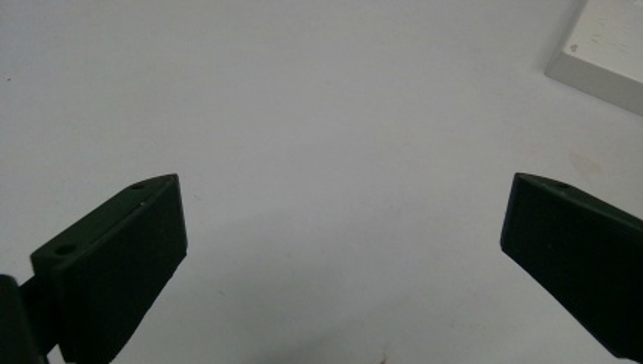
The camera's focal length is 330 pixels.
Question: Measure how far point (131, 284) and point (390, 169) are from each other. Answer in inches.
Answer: 6.4

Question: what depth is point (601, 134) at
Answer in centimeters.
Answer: 25.3

